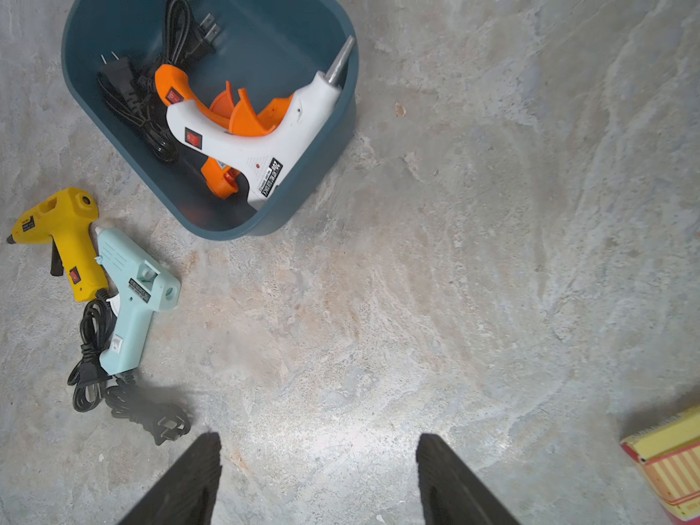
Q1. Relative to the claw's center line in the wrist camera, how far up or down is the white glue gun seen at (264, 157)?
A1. up 6.5 cm

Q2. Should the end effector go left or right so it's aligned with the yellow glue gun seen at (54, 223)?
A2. left

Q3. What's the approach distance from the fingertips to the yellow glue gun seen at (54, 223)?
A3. 24.5 cm

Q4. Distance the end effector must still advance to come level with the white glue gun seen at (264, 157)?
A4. 16.6 cm

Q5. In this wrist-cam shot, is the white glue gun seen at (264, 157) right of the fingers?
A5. no

